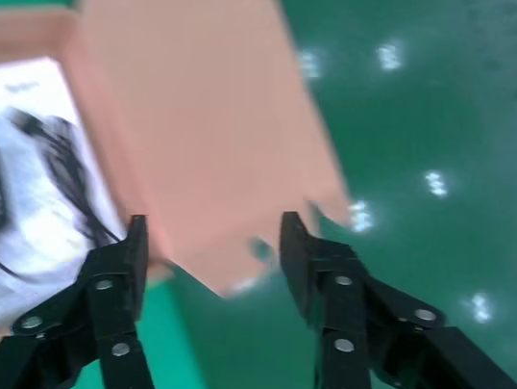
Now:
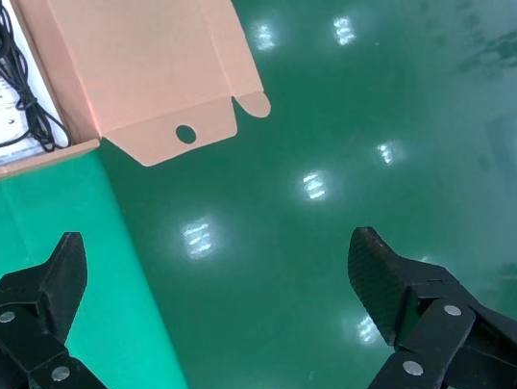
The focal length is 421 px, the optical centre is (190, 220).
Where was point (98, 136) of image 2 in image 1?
[166, 260]
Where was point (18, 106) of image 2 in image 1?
[79, 225]
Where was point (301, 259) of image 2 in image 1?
hidden
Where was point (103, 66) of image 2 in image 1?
[173, 181]
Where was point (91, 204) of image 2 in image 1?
[155, 328]
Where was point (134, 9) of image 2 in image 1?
[206, 113]
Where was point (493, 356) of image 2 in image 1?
on the gripper
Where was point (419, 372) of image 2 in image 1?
on the gripper
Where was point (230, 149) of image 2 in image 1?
hidden
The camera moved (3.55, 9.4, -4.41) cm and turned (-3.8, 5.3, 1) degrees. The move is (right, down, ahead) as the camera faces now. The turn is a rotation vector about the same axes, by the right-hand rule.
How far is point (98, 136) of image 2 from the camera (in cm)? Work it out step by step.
In image 1: (166, 260)
Lens distortion: small
Corrected for the turn = (166, 260) rotated by (3.8, -5.3, -1) degrees = (127, 233)
Shift in y = 233 - 136 = 97 px
Pixels from centre = 233 - 220 = 13 px
Depth = (focal length · move down - pixels from centre · move ahead) / shift = (421 · 9.4 - 13 · (-4.41)) / 97 = (3957.4 - (-57.33)) / 97 = 4014.73 / 97 = 41.4 cm
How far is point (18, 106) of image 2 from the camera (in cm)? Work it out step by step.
In image 1: (79, 225)
Lens distortion: small
Corrected for the turn = (79, 225) rotated by (3.8, -5.3, -1) degrees = (36, 199)
Shift in y = 199 - 106 = 93 px
Pixels from centre = 199 - 220 = -21 px
Depth = (focal length · move down - pixels from centre · move ahead) / shift = (421 · 9.4 - (-21) · (-4.41)) / 93 = (3957.4 - 92.61) / 93 = 3864.79 / 93 = 41.6 cm
